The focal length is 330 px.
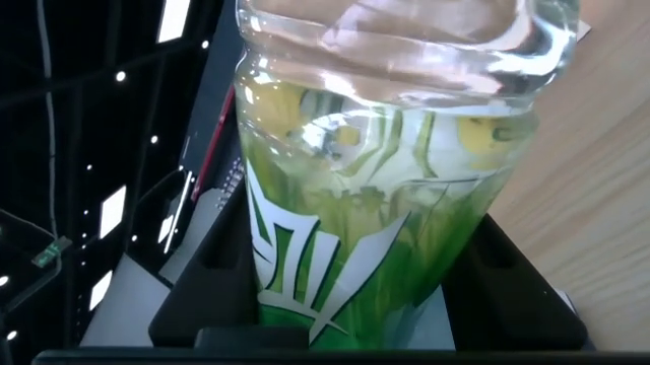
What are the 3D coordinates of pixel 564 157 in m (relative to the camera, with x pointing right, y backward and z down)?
(0.172, -0.237, -0.019)

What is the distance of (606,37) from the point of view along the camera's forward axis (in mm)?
255

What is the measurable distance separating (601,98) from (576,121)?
0.020 meters

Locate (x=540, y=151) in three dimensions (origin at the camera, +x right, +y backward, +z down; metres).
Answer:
(0.172, -0.262, -0.025)

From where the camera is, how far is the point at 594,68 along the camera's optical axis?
0.252 meters

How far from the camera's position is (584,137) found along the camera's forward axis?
22.9 centimetres

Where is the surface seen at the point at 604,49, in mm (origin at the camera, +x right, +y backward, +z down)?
(213, -252, -102)

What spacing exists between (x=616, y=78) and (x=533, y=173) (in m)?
0.080

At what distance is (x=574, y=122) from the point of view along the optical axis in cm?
24.4

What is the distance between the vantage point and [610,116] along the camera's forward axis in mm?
216

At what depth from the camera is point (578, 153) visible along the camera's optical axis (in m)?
0.227

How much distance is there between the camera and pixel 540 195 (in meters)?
0.242

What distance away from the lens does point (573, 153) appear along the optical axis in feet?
0.757

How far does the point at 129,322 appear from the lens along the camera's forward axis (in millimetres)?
732
